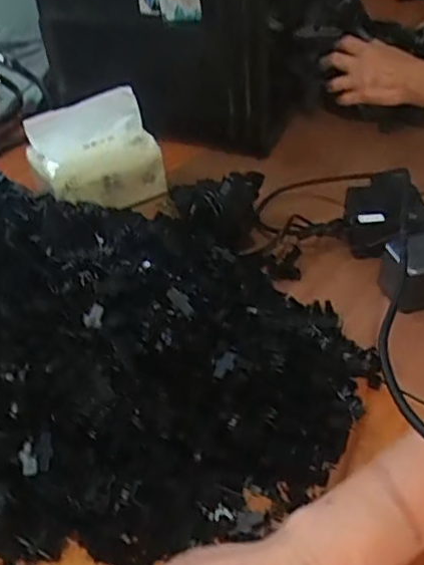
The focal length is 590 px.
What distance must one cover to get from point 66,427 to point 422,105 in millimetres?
691

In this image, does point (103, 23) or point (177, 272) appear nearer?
point (177, 272)

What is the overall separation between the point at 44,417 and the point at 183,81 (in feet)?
1.73

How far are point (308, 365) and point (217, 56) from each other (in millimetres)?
444

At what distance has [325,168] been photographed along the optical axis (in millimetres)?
976

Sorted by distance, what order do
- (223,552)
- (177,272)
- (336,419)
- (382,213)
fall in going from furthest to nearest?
1. (382,213)
2. (177,272)
3. (336,419)
4. (223,552)

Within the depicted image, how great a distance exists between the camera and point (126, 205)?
696 millimetres

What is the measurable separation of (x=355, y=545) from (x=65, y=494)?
0.20 meters

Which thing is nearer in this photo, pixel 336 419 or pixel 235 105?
pixel 336 419

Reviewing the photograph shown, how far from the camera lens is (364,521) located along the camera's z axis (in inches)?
11.91

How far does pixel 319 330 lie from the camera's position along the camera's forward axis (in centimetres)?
52.0

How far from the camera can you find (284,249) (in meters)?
0.64

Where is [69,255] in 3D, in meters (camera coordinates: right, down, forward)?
(-0.104, -0.019, 0.435)

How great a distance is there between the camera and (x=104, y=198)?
68.3cm

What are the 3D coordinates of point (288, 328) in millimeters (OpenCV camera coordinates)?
(67, 41, 512)

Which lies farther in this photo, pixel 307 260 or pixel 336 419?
pixel 307 260

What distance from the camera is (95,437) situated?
39.9cm

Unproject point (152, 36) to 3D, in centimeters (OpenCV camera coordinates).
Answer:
(-7.4, -31.1, 76.0)

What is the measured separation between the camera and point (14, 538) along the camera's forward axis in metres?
0.40

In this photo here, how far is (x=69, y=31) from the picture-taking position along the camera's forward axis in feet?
2.60

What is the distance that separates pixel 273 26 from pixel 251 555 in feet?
2.64

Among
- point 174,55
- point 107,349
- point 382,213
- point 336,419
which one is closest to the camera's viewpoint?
point 107,349

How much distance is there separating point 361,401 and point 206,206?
25.0 centimetres
